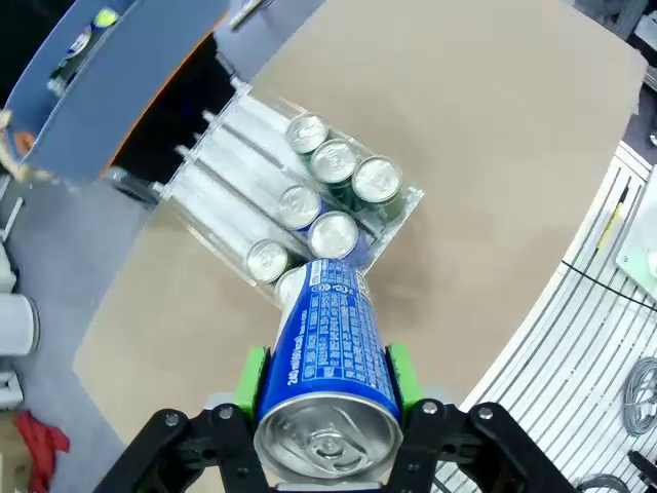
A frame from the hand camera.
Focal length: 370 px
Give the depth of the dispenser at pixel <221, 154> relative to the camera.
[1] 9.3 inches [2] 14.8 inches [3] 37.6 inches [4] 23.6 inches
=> 4
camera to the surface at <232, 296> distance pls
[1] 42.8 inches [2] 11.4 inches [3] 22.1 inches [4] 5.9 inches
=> 3
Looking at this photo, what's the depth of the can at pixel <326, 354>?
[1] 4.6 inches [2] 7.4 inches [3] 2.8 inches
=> 1
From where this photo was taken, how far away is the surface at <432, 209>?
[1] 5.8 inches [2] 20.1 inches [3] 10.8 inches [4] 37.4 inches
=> 2
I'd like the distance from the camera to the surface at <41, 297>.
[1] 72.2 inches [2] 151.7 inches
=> 1
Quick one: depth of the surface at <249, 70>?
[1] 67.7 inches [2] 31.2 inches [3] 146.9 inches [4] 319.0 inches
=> 1
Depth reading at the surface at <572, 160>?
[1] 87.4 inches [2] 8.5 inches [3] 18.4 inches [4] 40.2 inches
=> 3
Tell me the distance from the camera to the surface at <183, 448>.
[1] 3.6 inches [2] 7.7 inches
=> 1
